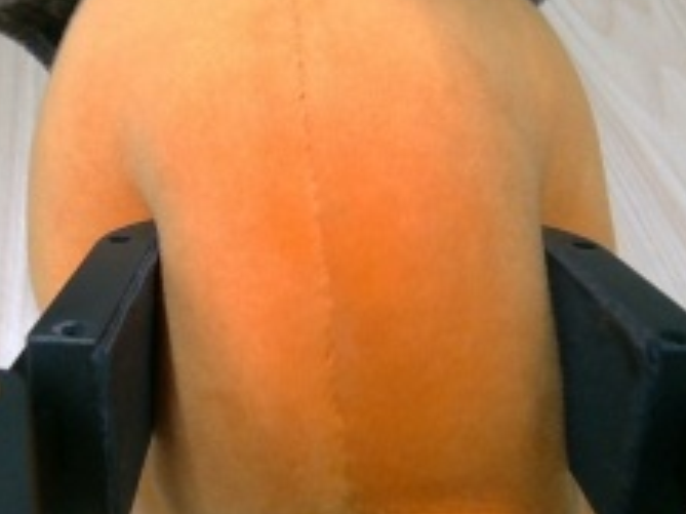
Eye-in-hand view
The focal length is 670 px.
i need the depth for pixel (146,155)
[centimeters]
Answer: Roughly 8.3cm.
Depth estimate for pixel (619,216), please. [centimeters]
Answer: Roughly 21.4cm.
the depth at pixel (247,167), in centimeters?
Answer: Roughly 7.9cm.
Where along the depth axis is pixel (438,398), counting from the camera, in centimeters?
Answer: Roughly 8.0cm.
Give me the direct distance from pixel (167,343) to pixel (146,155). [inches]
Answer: Roughly 0.9in.
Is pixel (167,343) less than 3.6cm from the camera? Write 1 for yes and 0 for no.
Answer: 0
